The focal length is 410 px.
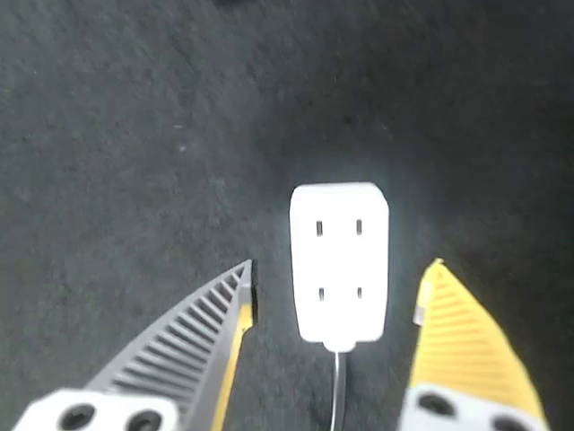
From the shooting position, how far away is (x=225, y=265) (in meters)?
0.15

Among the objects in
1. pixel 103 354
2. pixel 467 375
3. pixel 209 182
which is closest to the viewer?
pixel 467 375

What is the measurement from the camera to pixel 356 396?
15.9 centimetres

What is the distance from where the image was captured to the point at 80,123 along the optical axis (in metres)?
0.14

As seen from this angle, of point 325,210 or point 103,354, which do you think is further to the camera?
point 103,354

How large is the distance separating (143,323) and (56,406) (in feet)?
0.29

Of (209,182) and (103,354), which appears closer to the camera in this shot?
(209,182)

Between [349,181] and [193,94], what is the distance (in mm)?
59

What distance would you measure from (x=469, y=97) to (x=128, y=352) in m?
0.12

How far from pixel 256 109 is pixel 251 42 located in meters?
0.02

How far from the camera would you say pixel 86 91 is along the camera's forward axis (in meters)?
0.14

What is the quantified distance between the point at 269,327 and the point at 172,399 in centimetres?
7.9

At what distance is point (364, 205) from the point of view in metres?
0.12

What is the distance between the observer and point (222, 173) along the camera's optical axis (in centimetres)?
14.1

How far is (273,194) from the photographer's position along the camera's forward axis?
0.463ft

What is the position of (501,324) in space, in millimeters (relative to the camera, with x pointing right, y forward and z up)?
(80, 147, -41)

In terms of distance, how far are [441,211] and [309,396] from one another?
87 millimetres

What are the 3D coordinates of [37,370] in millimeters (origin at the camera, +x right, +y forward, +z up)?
(-99, 169, -66)

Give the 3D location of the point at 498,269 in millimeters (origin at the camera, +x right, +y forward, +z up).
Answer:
(76, 142, -20)

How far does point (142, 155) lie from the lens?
14.2 centimetres

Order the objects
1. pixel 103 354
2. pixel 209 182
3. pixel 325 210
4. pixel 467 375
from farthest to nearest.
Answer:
pixel 103 354, pixel 209 182, pixel 325 210, pixel 467 375

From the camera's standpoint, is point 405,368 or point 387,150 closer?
point 387,150

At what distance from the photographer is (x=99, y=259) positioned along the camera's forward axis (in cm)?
15.3
